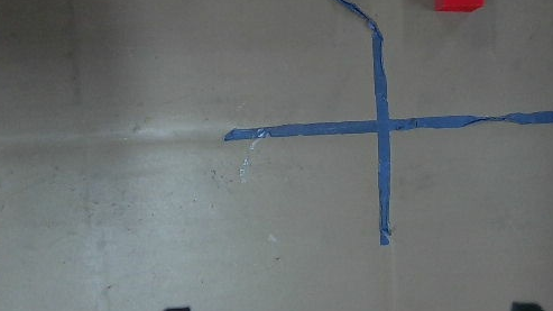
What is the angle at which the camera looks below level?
81°
